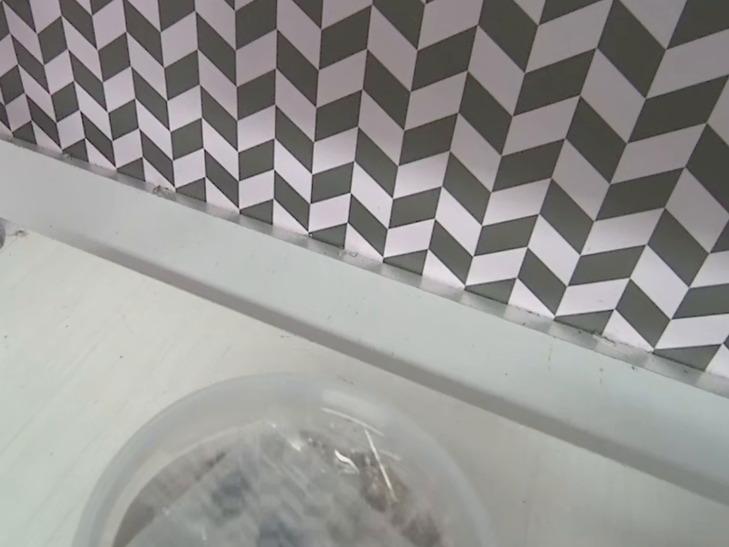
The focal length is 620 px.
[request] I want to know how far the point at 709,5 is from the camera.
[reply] 25.8 centimetres.
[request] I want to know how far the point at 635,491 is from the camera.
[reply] 19.4 centimetres.
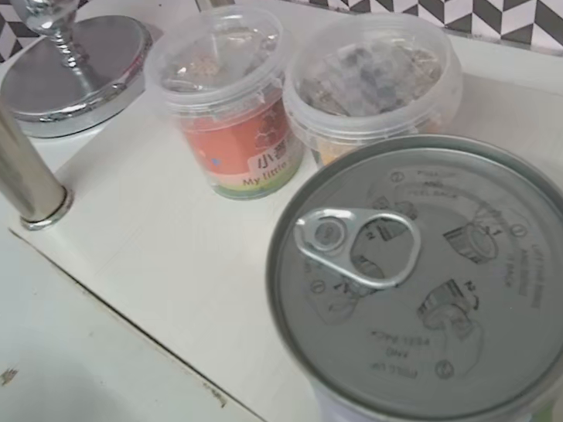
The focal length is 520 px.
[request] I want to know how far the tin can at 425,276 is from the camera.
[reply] 12.7 centimetres.
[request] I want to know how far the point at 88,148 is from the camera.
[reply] 30.9 centimetres.
